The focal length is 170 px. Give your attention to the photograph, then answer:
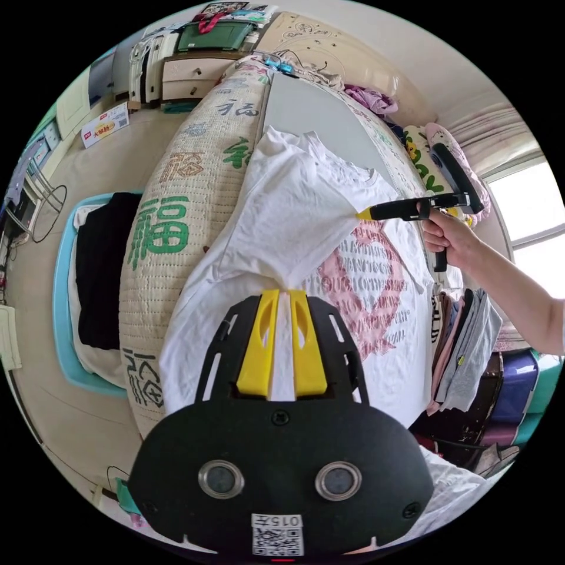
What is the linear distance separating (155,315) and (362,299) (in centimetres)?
24.3

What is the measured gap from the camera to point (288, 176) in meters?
0.20

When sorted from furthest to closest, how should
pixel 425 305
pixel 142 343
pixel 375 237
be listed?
pixel 425 305, pixel 375 237, pixel 142 343

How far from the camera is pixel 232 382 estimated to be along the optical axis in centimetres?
6.2

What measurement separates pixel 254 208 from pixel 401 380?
369 mm

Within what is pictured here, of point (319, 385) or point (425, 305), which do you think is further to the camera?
point (425, 305)

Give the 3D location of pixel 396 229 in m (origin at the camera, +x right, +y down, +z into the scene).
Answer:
(0.239, -0.124, 0.290)

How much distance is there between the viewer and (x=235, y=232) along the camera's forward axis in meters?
0.17

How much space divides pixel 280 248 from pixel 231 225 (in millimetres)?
60

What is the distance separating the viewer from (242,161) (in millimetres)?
193

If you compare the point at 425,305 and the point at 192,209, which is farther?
the point at 425,305

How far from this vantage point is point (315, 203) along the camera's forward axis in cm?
20.9

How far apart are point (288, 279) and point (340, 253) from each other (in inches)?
3.36

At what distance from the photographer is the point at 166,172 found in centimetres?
15.8

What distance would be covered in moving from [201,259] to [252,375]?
12.8 centimetres

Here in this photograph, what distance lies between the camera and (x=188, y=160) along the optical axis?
169 mm

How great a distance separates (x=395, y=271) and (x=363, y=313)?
0.12 metres

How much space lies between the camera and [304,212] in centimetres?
20.2

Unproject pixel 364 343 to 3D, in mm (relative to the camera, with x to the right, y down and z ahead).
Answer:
(108, 74, 200)

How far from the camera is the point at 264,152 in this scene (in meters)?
0.19

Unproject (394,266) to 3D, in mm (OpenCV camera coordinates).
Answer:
(199, -38, 259)

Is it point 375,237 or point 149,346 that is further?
point 375,237

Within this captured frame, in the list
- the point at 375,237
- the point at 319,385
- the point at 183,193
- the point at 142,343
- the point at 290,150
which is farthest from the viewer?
the point at 375,237
